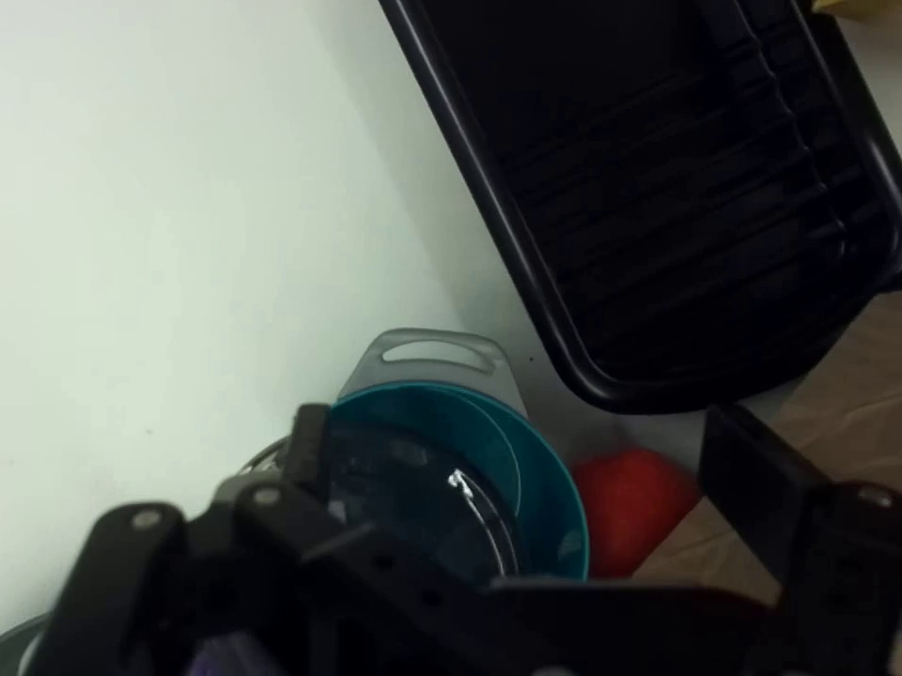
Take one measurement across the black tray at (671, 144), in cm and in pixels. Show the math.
Physical span ≈ 15.1 cm
Opposite edges: (492, 234), (853, 62)
Span in pixels = √((853 − 492)² + (234 − 62)²) = 400 px
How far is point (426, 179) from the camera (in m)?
0.304
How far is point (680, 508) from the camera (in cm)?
26.6
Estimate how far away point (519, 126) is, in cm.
30.0
